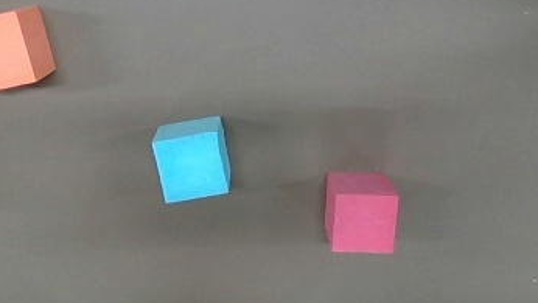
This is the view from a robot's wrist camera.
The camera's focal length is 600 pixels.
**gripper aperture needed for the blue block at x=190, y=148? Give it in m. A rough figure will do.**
0.06m

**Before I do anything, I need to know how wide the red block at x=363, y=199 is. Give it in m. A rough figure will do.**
0.07m

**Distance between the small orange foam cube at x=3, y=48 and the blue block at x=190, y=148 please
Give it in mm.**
179mm

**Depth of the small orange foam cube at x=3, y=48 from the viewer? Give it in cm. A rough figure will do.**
51cm

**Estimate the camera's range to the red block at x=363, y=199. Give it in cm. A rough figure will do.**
55cm

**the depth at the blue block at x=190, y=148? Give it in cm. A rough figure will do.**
54cm

